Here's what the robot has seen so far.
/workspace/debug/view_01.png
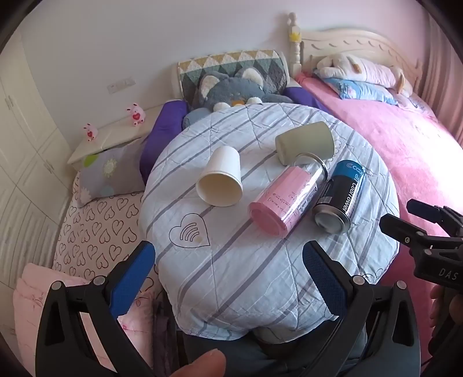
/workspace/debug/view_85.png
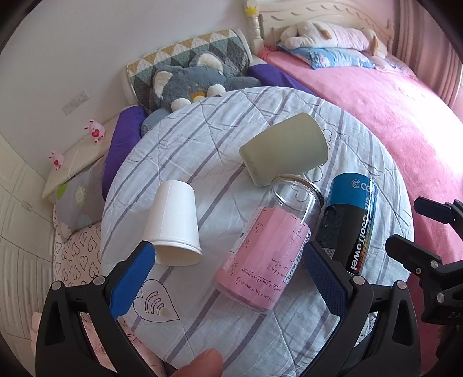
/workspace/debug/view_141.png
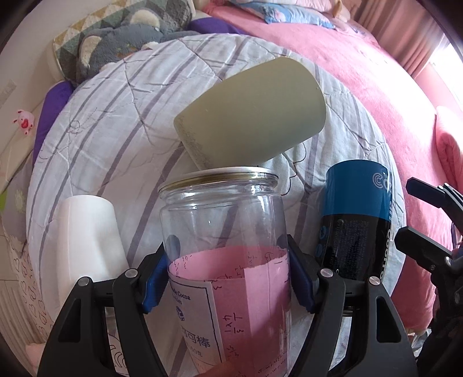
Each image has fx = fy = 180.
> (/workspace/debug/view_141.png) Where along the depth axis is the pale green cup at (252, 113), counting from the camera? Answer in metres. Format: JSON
{"estimate_m": 0.11}
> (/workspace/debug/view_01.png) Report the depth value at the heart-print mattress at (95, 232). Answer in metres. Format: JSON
{"estimate_m": 0.82}
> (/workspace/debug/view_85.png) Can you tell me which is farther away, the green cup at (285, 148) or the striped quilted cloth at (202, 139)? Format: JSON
{"estimate": "striped quilted cloth"}
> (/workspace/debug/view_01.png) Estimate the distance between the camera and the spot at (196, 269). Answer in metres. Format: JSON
{"estimate_m": 0.24}
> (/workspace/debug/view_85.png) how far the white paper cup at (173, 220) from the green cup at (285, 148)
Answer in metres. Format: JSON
{"estimate_m": 0.15}
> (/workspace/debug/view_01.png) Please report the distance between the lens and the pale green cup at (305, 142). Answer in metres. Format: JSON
{"estimate_m": 0.29}
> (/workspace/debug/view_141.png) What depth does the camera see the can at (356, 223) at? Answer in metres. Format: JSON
{"estimate_m": 0.09}
